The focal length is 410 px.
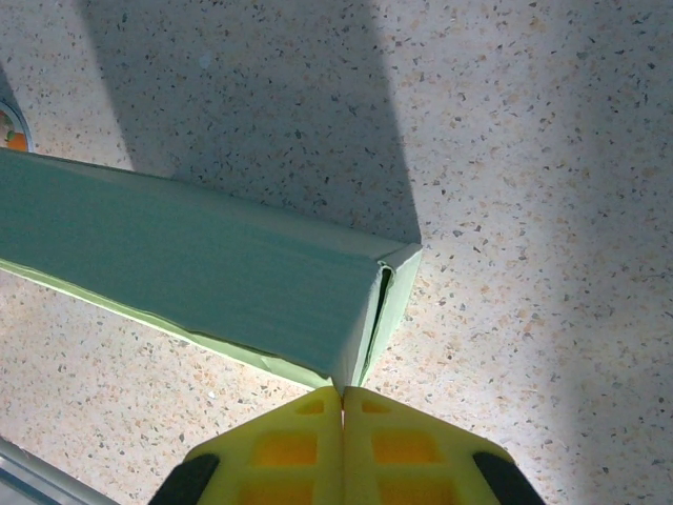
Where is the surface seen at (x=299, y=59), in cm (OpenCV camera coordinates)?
(-2.1, -10.5, 21.8)

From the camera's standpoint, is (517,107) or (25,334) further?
(25,334)

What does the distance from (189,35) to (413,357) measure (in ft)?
0.72

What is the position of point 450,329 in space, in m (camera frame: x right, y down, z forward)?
(0.055, 0.036, 0.203)

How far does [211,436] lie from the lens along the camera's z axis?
0.24m

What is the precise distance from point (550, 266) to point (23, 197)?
21.6cm

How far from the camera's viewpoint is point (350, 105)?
0.693 feet

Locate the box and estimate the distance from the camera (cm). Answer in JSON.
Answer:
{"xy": [200, 275], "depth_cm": 12.4}

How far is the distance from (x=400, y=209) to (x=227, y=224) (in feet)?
0.32

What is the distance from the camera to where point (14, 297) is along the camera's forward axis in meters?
0.28

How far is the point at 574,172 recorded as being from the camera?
0.606 ft

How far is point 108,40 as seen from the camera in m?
0.25

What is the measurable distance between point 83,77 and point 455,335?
0.27 meters

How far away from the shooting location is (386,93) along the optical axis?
0.676 ft

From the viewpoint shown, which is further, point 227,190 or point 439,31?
point 227,190

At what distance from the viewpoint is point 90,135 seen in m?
0.26

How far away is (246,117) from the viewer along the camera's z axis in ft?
0.75

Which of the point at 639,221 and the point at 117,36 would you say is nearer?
the point at 639,221
